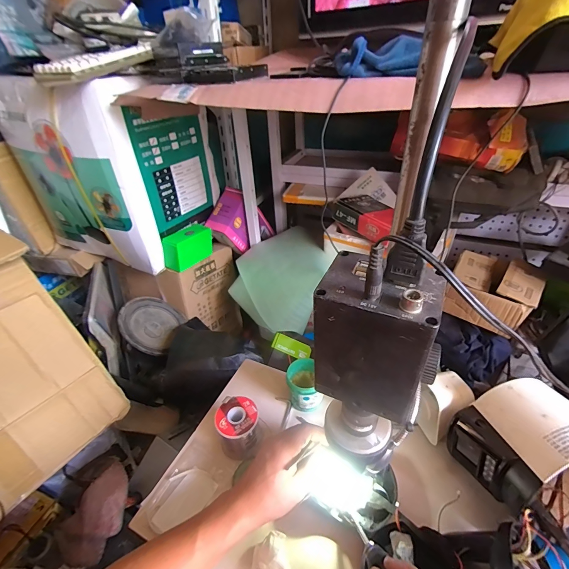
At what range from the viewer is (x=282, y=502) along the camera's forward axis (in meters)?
0.35

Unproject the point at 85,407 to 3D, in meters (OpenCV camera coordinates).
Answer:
(-0.421, 0.261, 0.650)

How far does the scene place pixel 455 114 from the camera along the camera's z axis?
810 mm

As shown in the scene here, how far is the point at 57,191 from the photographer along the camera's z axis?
805 millimetres

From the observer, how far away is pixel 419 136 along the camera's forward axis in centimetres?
24.0

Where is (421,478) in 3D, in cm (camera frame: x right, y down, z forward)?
(19.0, 26.9, 42.5)

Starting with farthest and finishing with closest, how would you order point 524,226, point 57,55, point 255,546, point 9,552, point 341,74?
point 524,226 → point 57,55 → point 9,552 → point 341,74 → point 255,546

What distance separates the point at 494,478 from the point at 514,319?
555 mm

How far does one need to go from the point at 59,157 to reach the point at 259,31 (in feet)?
2.79

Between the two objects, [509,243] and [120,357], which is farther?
[509,243]

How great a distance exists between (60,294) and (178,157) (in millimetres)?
882

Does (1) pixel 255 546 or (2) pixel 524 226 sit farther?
(2) pixel 524 226

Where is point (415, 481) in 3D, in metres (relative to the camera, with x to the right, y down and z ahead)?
(0.181, 0.272, 0.424)

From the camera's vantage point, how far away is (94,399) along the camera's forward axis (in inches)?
26.08

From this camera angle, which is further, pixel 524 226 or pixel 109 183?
pixel 524 226

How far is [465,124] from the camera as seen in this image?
0.81 m

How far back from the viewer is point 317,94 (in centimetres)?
51.4

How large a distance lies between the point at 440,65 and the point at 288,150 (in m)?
1.11

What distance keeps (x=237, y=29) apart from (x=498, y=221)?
3.583ft

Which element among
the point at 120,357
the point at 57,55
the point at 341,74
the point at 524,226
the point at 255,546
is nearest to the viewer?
the point at 255,546

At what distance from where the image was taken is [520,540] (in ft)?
1.03

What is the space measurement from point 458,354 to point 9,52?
4.439 feet

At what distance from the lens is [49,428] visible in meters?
0.61
